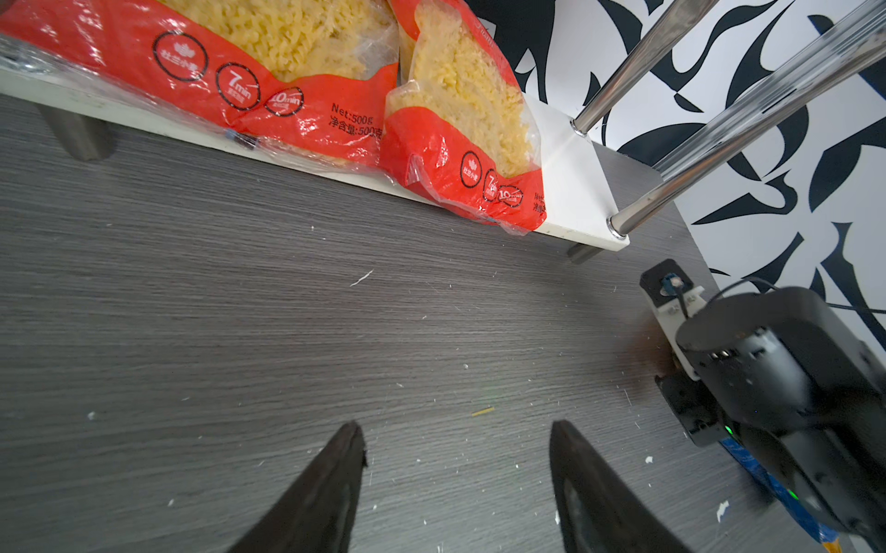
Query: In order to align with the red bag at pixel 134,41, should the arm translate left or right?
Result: left
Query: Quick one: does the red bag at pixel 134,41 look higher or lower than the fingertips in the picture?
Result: higher
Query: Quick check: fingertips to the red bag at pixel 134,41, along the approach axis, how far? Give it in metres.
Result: 0.12
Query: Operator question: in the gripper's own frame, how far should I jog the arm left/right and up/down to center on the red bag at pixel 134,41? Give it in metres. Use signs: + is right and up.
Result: [-0.15, 0.11]
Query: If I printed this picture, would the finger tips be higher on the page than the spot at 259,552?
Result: yes
